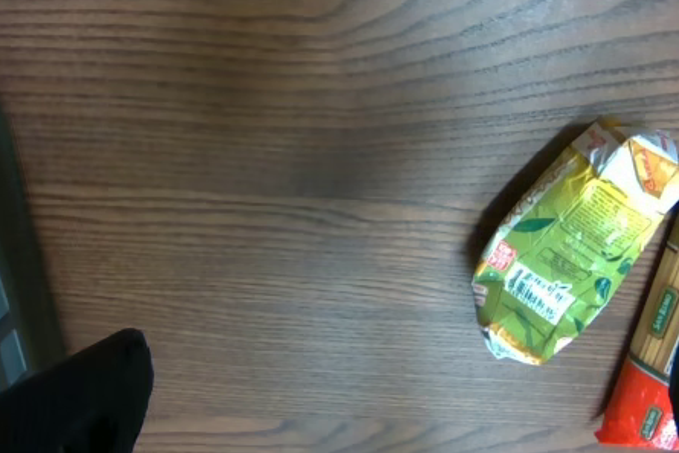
I'm aiming for the green packet seen at 579,226: left or right from here?
Right
fingers to the barcode seen at 545,296 how far
In inches, please.
Approx. 7.3 inches
Measured only along the gripper's pointing direction, how far away from the fingertips is the green packet seen at 579,226? In inches, please.
Approx. 5.5 inches
